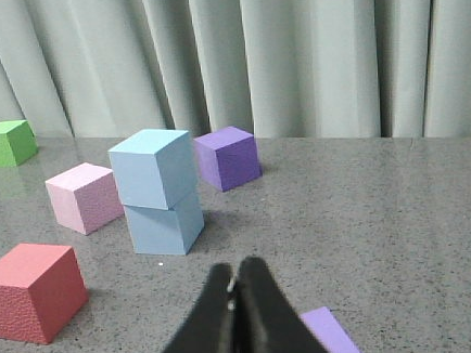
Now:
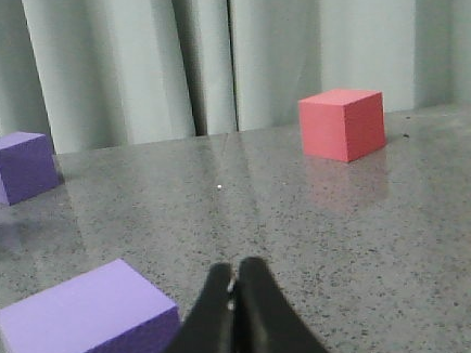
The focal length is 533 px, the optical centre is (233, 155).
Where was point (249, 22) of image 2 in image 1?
[450, 36]
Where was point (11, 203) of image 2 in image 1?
[224, 189]
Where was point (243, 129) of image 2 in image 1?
[429, 135]
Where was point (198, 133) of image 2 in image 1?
[383, 133]
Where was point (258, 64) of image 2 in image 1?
[454, 76]
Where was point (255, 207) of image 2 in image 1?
[434, 240]
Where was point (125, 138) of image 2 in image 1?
[314, 129]
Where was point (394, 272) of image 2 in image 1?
out of view
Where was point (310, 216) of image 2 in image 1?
out of view
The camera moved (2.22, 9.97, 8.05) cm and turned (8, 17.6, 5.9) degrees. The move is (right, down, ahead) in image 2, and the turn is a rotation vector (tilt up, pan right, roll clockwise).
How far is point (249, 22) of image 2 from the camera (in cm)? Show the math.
In image 1: (450, 36)
Lens distortion: small
Without the rotation = (450, 36) rotated by (-8, -17.6, -5.9) degrees = (265, 106)
Shift in y = 106 - 22 = 84 px
Pixels from centre = 106 - 155 = -49 px
Depth = (focal length × move down - pixels from centre × move ahead) / shift = (533 × 9.97 - (-49) × 8.05) / 84 = (5314.01 - (-394.45)) / 84 = 5708.46 / 84 = 68.0 cm
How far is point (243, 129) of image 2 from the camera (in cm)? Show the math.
In image 1: (429, 135)
Lens distortion: small
Without the rotation = (429, 135) rotated by (-8, -17.6, -5.9) degrees = (258, 198)
Shift in y = 198 - 129 = 69 px
Pixels from centre = 198 - 155 = 43 px
Depth = (focal length × move down - pixels from centre × move ahead) / shift = (533 × 9.97 - 43 × 8.05) / 69 = (5314.01 - 346.15) / 69 = 4967.86 / 69 = 72.0 cm
